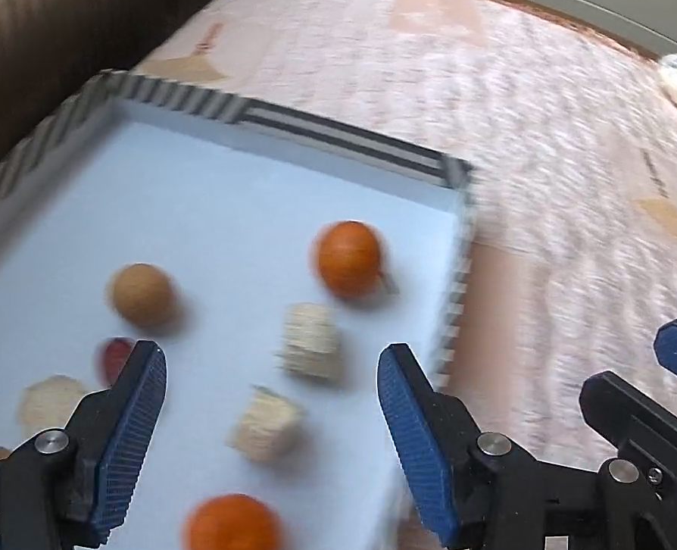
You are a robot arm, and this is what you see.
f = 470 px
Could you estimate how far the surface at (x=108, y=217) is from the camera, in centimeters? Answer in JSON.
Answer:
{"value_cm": 22}
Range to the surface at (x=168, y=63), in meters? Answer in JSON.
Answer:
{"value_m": 0.31}
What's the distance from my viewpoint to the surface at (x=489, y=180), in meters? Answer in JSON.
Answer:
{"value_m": 0.28}
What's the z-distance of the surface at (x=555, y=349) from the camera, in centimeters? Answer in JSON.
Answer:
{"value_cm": 21}
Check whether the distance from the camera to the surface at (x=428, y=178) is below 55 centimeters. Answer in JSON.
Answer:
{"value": true}
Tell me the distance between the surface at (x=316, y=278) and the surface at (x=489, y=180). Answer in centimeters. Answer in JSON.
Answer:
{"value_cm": 13}
